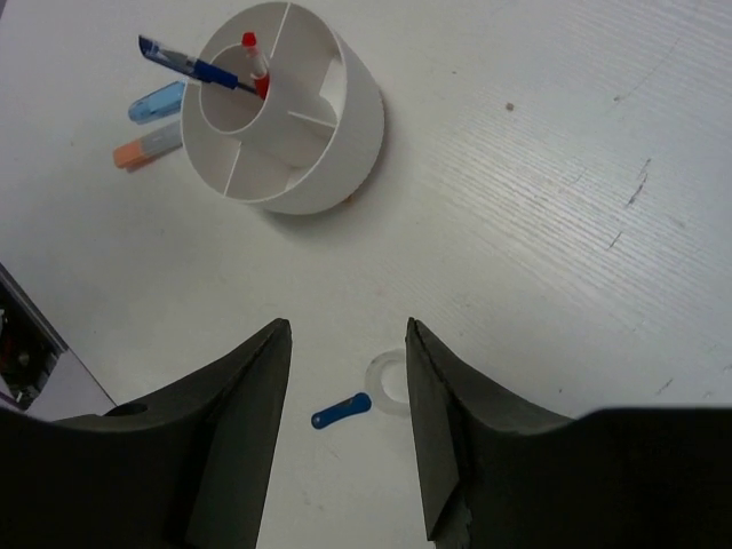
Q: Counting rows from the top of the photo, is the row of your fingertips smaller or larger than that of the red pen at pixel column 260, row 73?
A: Larger.
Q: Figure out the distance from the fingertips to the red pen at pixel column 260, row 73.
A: 21.2 cm.
